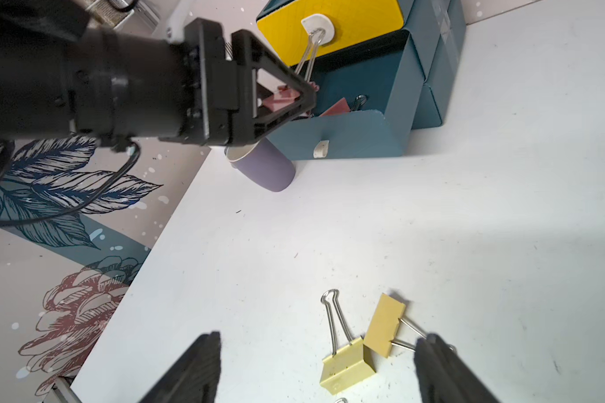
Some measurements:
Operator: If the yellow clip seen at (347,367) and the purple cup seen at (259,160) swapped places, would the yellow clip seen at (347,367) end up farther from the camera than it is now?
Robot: yes
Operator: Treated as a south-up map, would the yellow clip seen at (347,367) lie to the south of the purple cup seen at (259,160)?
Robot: no
